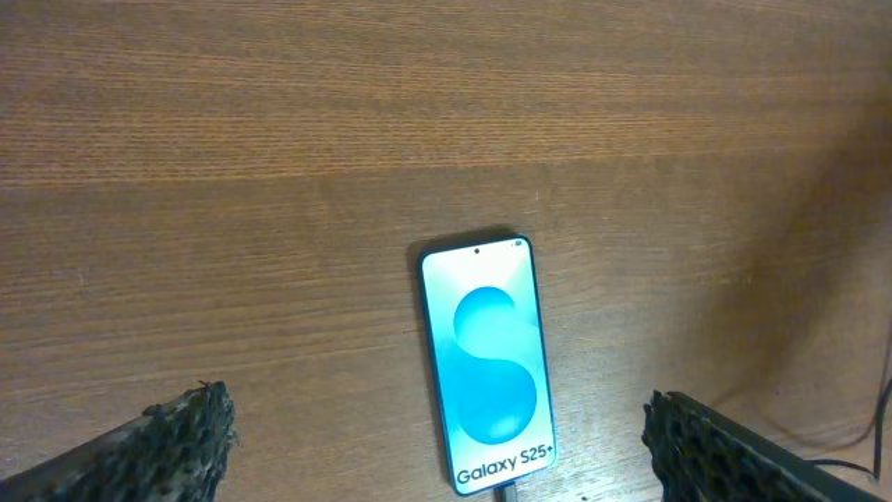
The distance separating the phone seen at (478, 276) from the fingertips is 19 centimetres.
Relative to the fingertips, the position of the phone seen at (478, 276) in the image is higher.
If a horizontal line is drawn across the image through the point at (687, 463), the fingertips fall above it.
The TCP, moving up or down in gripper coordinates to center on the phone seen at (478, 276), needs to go 7 centimetres down.
